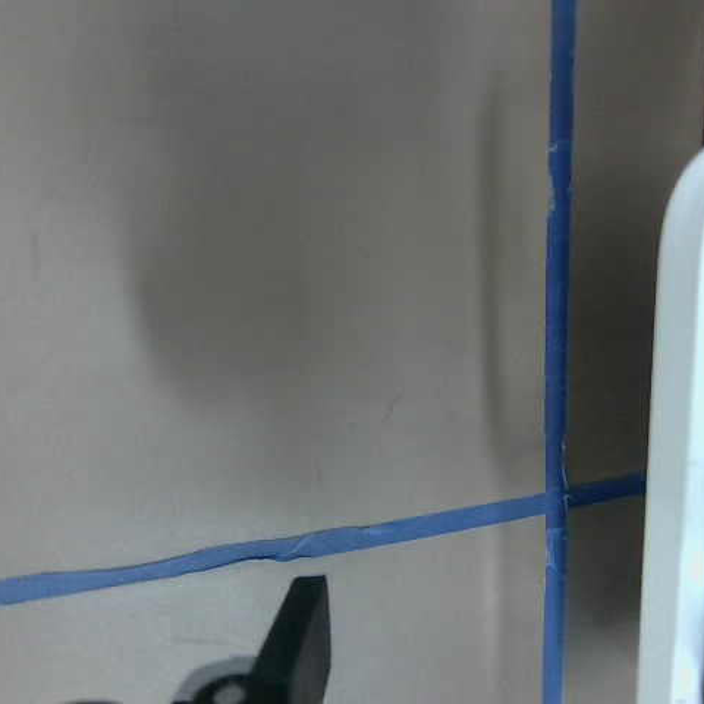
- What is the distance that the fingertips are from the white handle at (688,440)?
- Roughly 60 millimetres
